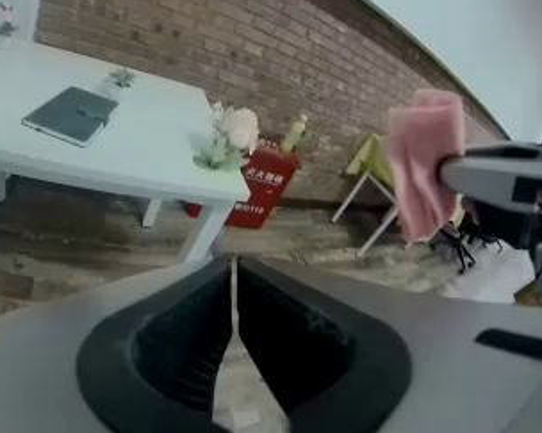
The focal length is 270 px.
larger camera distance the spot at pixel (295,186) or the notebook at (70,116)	The spot at pixel (295,186).
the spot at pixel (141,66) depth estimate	0.95m.
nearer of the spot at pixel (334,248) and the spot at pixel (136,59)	The spot at pixel (136,59).
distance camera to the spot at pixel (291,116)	1.46m.
